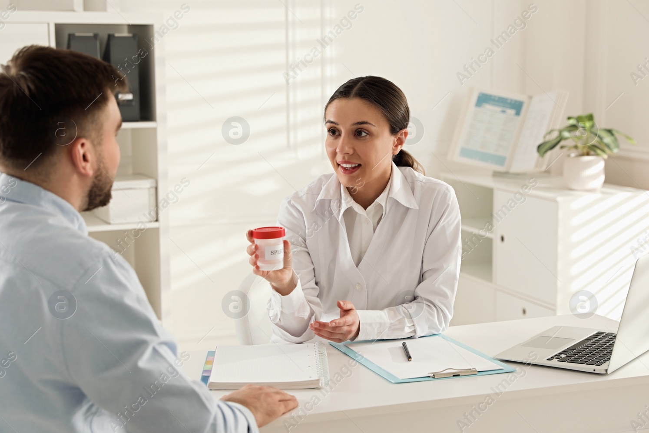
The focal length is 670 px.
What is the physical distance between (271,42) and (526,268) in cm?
186

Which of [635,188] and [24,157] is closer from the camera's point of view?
[24,157]

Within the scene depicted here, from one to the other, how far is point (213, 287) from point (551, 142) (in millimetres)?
2016

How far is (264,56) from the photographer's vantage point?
377 centimetres

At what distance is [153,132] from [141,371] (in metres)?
2.18

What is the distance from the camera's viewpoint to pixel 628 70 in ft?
12.1

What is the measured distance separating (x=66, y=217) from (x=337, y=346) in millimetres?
903

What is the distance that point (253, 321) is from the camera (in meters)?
2.13

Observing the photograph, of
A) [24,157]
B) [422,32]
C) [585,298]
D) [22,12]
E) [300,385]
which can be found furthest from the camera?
[422,32]

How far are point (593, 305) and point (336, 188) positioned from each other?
1.82 m

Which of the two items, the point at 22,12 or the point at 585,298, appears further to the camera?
the point at 585,298

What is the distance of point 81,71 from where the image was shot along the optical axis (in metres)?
1.16

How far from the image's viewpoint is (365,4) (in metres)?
3.91

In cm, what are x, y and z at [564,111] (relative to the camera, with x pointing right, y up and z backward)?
(149, 65, -415)

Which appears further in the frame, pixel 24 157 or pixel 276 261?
pixel 276 261

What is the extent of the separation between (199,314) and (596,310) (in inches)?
83.7

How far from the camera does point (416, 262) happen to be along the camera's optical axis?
7.02 feet

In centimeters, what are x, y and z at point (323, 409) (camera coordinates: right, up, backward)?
(0, -41, -143)

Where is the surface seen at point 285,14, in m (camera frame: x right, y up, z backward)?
(-0.22, 1.13, -3.77)

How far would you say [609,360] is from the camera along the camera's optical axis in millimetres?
1670

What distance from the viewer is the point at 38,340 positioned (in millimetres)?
1049

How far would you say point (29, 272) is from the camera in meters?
1.05

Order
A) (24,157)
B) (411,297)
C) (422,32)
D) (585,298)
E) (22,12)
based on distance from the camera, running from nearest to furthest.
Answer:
(24,157) → (411,297) → (22,12) → (585,298) → (422,32)
